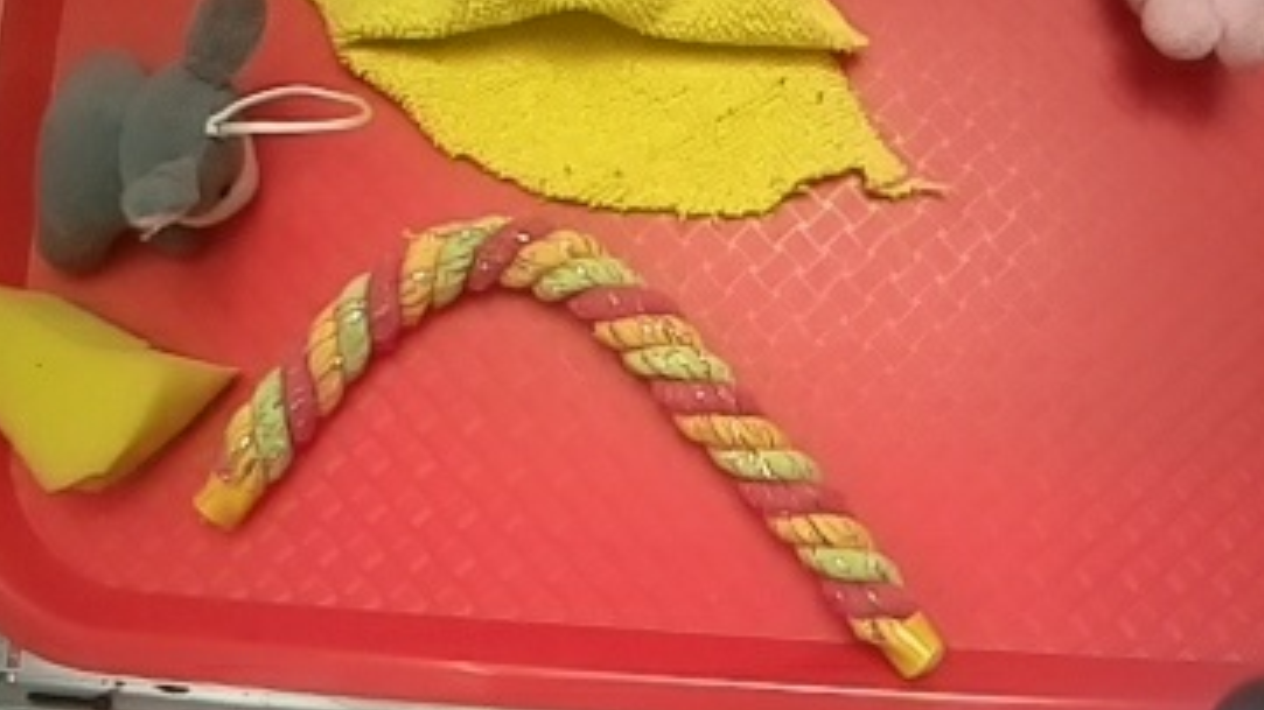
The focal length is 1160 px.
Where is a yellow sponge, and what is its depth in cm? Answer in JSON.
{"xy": [75, 393], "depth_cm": 27.7}
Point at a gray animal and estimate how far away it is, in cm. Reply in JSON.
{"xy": [145, 141], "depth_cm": 27.3}
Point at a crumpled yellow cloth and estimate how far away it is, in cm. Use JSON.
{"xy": [565, 5], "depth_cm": 28.8}
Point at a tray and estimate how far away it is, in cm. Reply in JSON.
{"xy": [1209, 498], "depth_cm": 29.3}
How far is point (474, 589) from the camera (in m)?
0.295
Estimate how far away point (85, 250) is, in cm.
29.6
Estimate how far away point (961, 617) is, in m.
0.291
